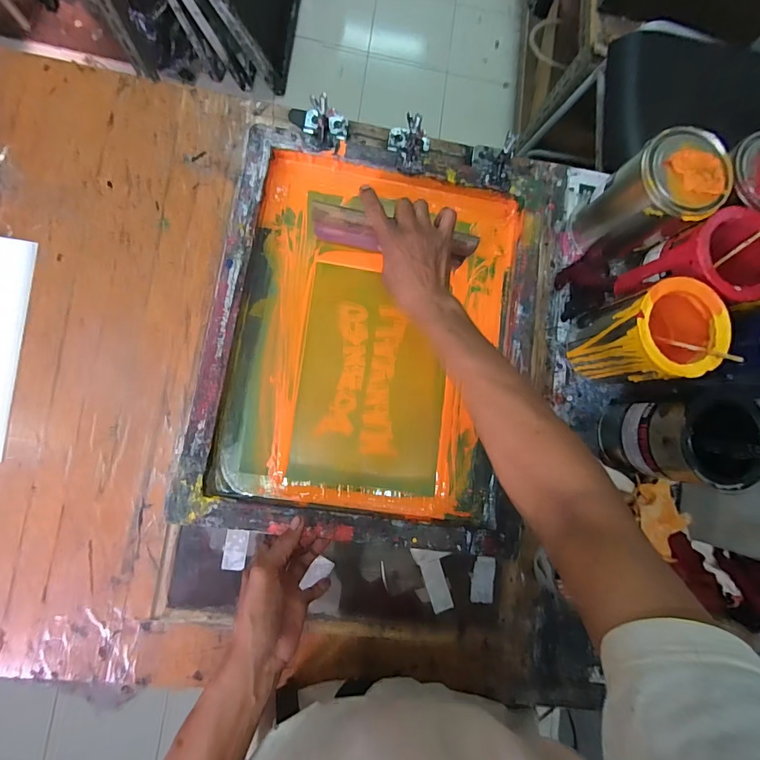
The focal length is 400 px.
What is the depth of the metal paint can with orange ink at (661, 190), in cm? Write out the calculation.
Edge pixels: (571, 222), (731, 159)
Real size ≈ 22.3 cm
Size in pixels = √((731 − 571)² + (222 − 159)²) = 172 px
Distance from the camera = focal length × real size / size in pixels = 400 × 22.3 / 172 = 51.9 cm
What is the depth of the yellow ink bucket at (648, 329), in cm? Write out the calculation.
Edge pixels: (568, 346), (732, 336)
Real size ≈ 21.0 cm
Size in pixels = √((732 − 568)² + (346 − 336)²) = 164 px
Distance from the camera = focal length × real size / size in pixels = 400 × 21.0 / 164 = 51.2 cm
